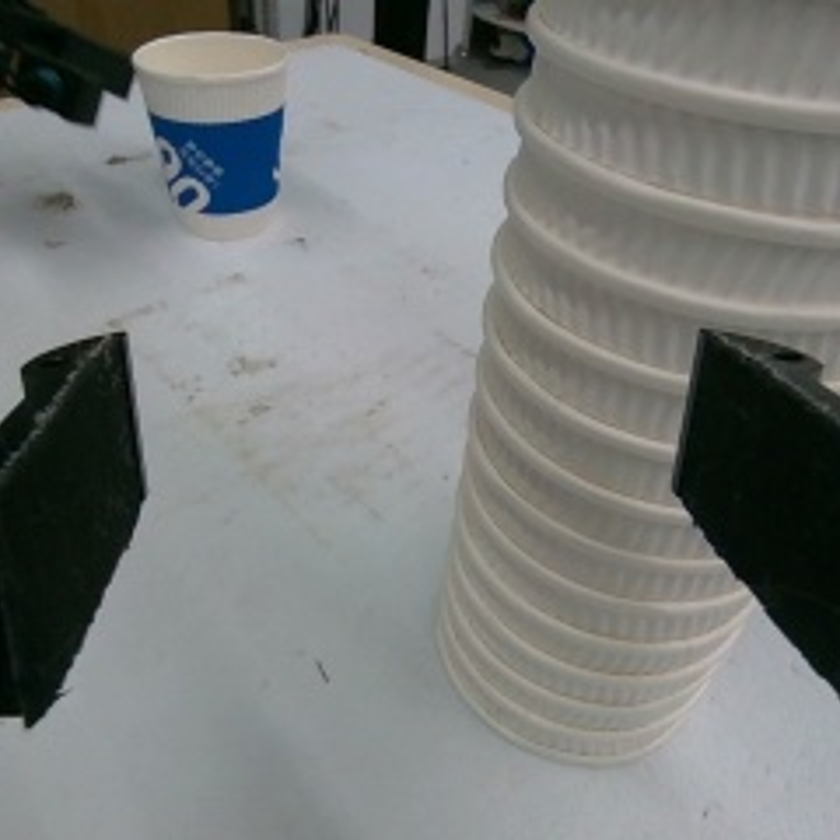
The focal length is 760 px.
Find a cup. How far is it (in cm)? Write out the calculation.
Position in the image: (204, 145)
Opposite edges: (155, 136), (281, 136)
Span in the image = 281 − 155 = 126 px
Actual span ≈ 6.5 cm
Distance from the camera = focal length × actual span / span in the image = 760 × 6.5 / 126 = 39.2 cm
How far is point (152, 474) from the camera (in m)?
0.290
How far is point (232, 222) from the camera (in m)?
0.421
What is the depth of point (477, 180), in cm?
49.2
